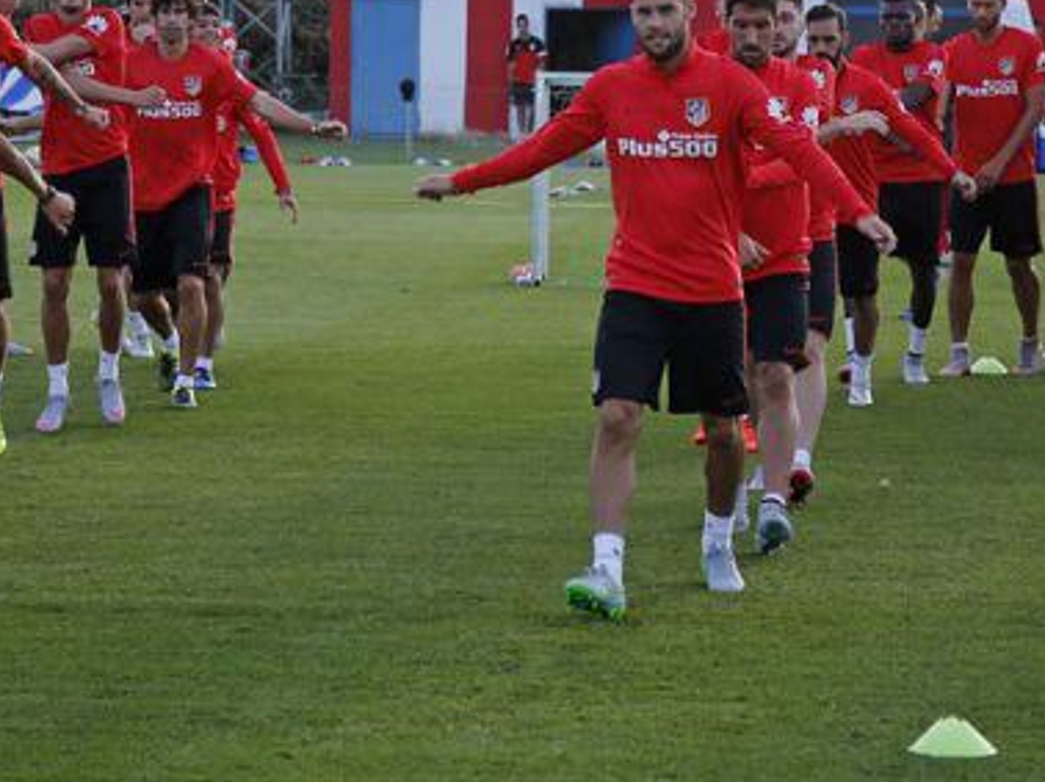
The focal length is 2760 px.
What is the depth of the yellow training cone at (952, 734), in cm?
714.8
